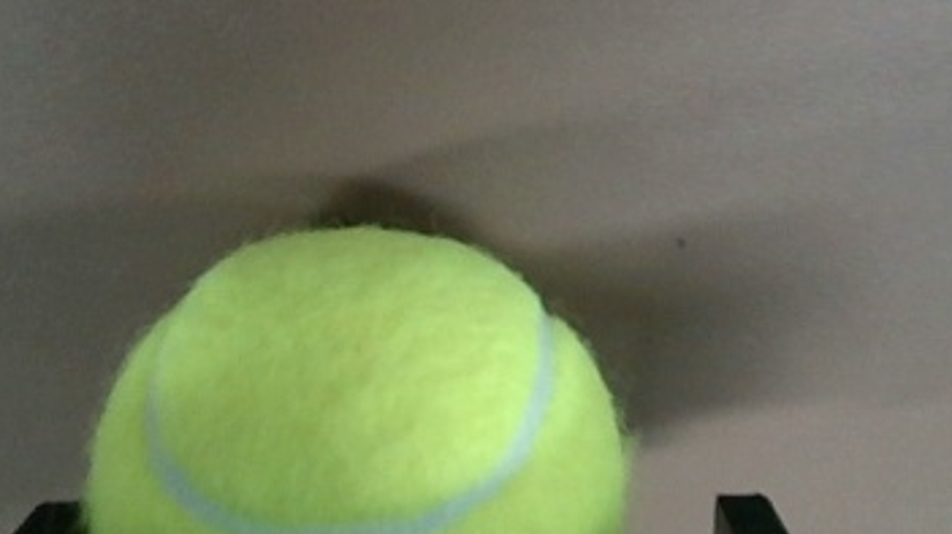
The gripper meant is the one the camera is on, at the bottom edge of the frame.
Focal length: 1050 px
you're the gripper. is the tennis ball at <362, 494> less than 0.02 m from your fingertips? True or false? False.
